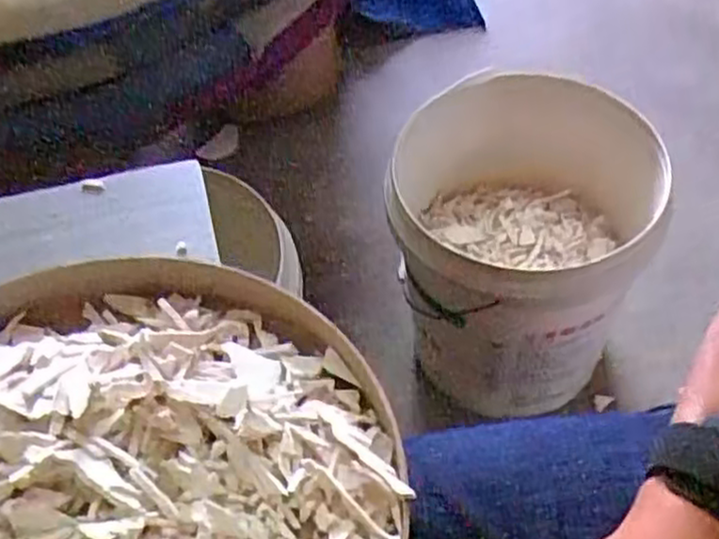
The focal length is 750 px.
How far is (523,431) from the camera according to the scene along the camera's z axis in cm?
44.8

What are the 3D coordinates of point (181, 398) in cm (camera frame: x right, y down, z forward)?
(-9.2, 6.7, 39.2)

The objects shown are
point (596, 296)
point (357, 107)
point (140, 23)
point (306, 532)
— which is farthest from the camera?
point (357, 107)

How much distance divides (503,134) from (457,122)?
0.198ft

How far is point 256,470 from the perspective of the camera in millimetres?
384

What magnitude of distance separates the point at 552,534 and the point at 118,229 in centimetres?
35.0

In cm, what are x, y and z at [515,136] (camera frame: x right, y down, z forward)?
(18.1, -15.4, 87.6)

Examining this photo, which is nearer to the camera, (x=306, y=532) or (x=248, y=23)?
(x=306, y=532)

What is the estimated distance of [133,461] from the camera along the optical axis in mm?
374

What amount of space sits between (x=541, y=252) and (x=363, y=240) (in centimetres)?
39.2

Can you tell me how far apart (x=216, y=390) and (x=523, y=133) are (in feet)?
1.920

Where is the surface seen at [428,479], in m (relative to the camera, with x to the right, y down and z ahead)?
(0.040, 0.122, 0.436)

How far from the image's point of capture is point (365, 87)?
1232 millimetres

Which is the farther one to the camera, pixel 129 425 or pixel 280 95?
pixel 280 95

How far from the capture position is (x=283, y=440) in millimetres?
388

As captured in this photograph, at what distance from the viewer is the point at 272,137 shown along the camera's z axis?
3.857ft

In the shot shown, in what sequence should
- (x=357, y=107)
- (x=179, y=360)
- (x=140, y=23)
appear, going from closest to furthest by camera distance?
(x=179, y=360) → (x=140, y=23) → (x=357, y=107)

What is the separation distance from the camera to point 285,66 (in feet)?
3.365

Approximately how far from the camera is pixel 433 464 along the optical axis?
0.443m

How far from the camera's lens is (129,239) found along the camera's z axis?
0.536m

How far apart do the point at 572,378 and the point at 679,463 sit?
625 millimetres

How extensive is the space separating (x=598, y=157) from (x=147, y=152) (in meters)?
0.578

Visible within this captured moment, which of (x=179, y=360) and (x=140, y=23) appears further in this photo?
(x=140, y=23)
